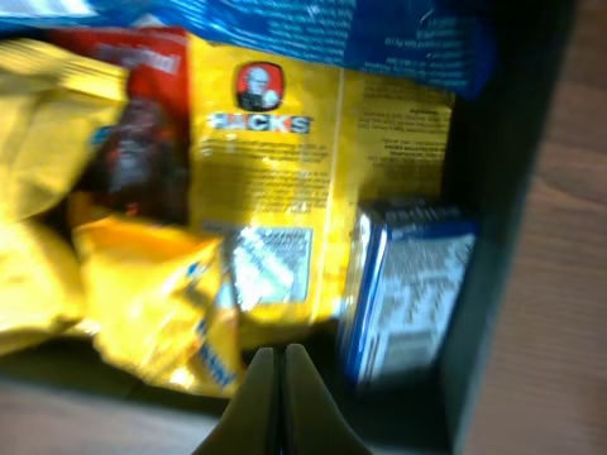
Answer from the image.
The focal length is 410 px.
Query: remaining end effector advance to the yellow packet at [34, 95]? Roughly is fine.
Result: 0.07 meters.
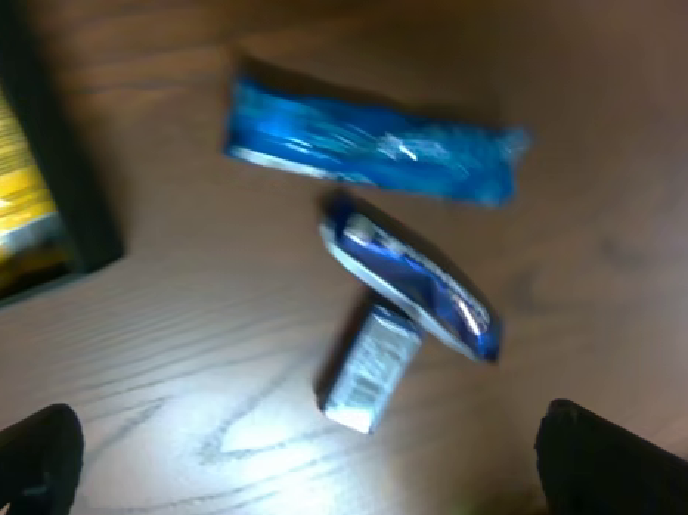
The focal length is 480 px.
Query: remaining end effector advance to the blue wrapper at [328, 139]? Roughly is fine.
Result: 0.20 meters.
